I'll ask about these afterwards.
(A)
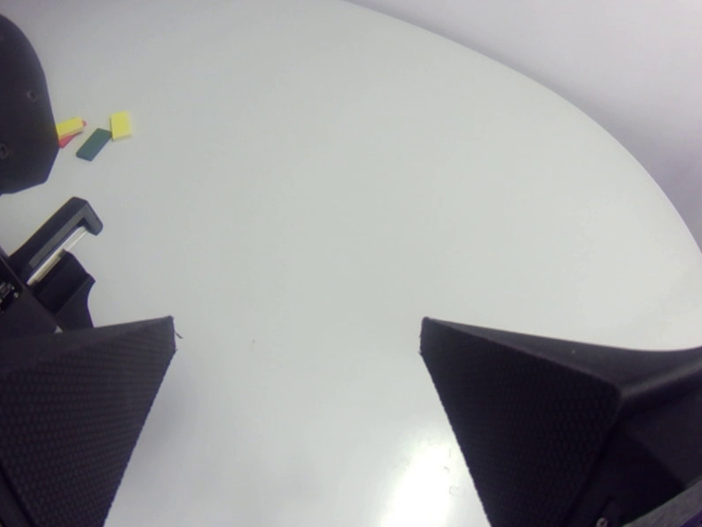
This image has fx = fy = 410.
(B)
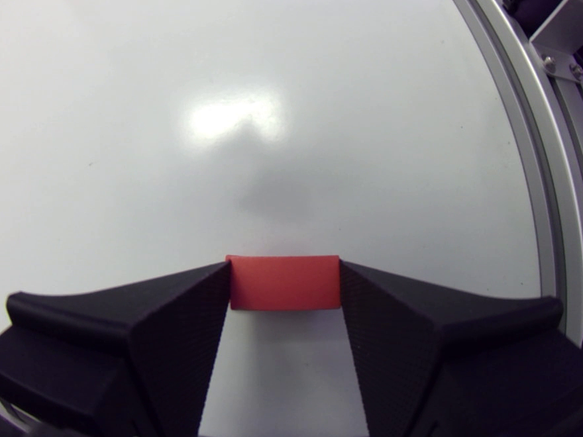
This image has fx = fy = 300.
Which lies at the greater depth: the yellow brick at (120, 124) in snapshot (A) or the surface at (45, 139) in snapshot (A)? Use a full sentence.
Between the yellow brick at (120, 124) in snapshot (A) and the surface at (45, 139) in snapshot (A), the greater distance from the camera belongs to the yellow brick at (120, 124) in snapshot (A).

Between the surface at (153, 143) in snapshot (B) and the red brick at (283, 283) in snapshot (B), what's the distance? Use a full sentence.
The distance separating the surface at (153, 143) in snapshot (B) and the red brick at (283, 283) in snapshot (B) is roughly 10.2 centimetres.

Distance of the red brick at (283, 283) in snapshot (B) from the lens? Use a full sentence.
From the look of it, the red brick at (283, 283) in snapshot (B) is 14.0 centimetres from the camera.

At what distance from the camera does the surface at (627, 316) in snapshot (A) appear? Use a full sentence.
The surface at (627, 316) in snapshot (A) has a depth from the camera of 38.0 centimetres.

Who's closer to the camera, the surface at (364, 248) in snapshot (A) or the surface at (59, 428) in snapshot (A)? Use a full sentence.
The nearer to the camera, of the surface at (364, 248) in snapshot (A) and the surface at (59, 428) in snapshot (A), is the surface at (59, 428) in snapshot (A).

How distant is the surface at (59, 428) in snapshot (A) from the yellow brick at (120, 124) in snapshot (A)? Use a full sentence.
In the real scene, the yellow brick at (120, 124) in snapshot (A) and the surface at (59, 428) in snapshot (A) are separated by 39.9 centimetres, point to point.

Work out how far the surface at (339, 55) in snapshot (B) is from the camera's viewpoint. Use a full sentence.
The distance from the camera to the surface at (339, 55) in snapshot (B) is 16.0 centimetres.

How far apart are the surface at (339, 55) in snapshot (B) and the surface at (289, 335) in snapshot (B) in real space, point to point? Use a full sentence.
The vector from the surface at (339, 55) in snapshot (B) to the surface at (289, 335) in snapshot (B) has a length of 15.7 centimetres.

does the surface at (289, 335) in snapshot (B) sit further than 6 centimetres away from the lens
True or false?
True

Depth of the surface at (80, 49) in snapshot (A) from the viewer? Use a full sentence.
The surface at (80, 49) in snapshot (A) has a depth from the camera of 42.4 centimetres.

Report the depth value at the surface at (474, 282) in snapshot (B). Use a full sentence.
The surface at (474, 282) in snapshot (B) has a depth from the camera of 14.1 centimetres.

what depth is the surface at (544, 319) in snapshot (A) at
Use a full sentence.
The surface at (544, 319) in snapshot (A) is at a depth of 35.4 centimetres.

